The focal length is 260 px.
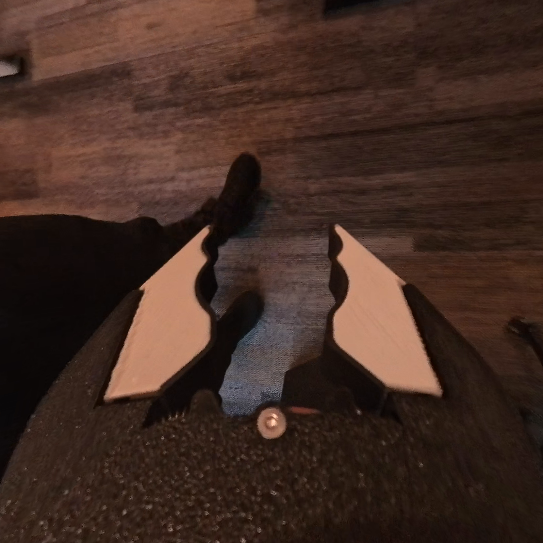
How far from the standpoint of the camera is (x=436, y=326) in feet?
0.257

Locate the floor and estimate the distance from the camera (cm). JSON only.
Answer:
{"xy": [402, 110], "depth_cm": 76.9}

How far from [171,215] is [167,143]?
271 mm

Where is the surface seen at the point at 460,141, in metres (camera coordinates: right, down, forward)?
(0.554, -0.385, 0.744)

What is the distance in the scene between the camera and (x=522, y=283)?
0.756m

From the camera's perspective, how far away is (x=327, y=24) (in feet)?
2.576

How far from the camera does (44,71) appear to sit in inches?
41.95

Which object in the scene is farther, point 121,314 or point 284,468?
point 121,314

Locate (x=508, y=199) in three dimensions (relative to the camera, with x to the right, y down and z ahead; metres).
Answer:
(0.678, -0.210, 0.736)

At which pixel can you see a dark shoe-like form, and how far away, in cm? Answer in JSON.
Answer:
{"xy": [242, 178], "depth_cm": 81.0}

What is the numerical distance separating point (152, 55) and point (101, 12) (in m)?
0.298

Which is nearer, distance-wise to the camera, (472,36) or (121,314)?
(121,314)

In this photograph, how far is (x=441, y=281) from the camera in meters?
0.806

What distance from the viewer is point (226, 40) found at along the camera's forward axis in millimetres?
868

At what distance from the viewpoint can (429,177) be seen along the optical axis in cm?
77.6

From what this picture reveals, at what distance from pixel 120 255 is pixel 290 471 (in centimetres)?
40.6

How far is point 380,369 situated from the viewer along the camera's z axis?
2.66 inches

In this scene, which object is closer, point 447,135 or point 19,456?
point 19,456

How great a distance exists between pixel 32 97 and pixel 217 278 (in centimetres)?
114.9
